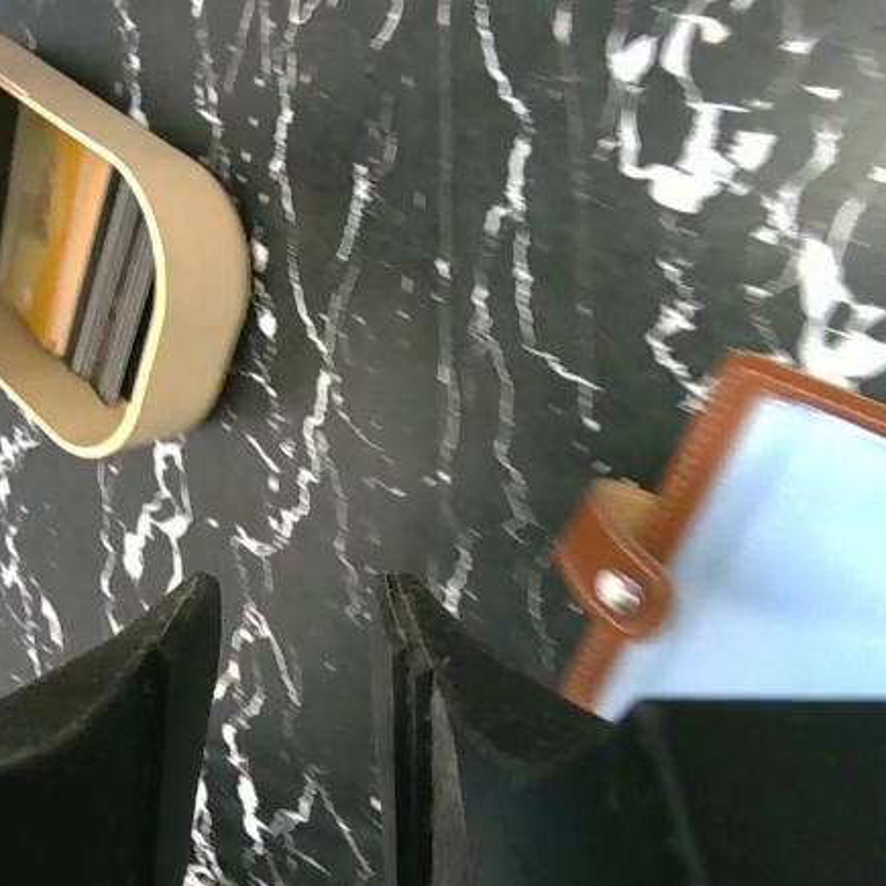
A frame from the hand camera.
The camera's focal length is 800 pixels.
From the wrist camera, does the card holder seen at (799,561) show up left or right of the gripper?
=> Right
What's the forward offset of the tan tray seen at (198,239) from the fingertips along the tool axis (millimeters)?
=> 130 millimetres
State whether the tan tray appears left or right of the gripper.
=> Left
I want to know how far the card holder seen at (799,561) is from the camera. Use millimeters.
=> 170 millimetres
